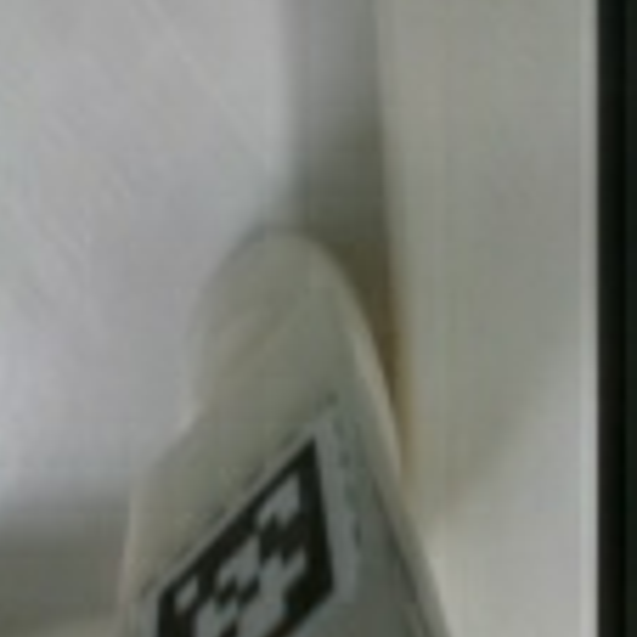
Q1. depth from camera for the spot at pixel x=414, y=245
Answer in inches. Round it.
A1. 5

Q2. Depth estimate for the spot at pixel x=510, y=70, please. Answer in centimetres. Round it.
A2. 12

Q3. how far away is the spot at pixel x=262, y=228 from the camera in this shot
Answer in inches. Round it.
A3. 6

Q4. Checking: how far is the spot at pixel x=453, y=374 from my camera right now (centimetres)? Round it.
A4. 13

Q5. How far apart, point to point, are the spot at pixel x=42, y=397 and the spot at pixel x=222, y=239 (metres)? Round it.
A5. 0.03

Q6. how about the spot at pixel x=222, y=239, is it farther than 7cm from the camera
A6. Yes.

